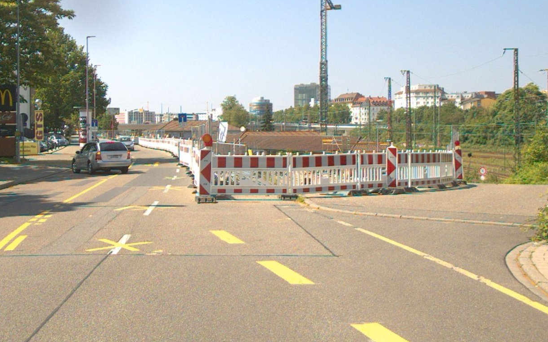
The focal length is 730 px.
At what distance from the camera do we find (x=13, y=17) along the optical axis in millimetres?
43302

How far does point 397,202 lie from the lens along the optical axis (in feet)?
53.1

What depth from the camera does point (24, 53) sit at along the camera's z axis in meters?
46.8

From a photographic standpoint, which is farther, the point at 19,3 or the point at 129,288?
the point at 19,3

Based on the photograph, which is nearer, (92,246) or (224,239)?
(92,246)

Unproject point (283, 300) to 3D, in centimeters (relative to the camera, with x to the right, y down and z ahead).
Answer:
(8, 113, 671)

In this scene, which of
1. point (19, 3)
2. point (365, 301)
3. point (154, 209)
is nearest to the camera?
point (365, 301)

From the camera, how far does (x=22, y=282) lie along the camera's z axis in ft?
24.1

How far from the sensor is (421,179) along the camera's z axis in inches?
829

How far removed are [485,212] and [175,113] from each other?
38.5 meters

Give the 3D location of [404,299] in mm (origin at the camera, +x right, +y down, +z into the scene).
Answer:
(1194, 1131, 6872)

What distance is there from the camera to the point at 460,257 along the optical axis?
9.15m

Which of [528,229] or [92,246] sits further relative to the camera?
[528,229]

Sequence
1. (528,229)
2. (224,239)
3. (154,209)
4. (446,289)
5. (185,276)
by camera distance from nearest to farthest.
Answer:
(446,289), (185,276), (224,239), (528,229), (154,209)

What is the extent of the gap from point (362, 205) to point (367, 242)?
5403 millimetres

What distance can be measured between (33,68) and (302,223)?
124 feet

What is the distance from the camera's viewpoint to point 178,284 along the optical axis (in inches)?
287

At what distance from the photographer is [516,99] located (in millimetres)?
81912

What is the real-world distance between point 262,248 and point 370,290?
2.87m

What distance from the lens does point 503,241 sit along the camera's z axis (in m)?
10.6

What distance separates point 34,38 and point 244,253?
123 feet

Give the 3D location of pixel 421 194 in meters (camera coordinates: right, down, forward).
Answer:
(3.72, 0.56, 18.83)

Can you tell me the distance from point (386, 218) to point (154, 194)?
734 cm
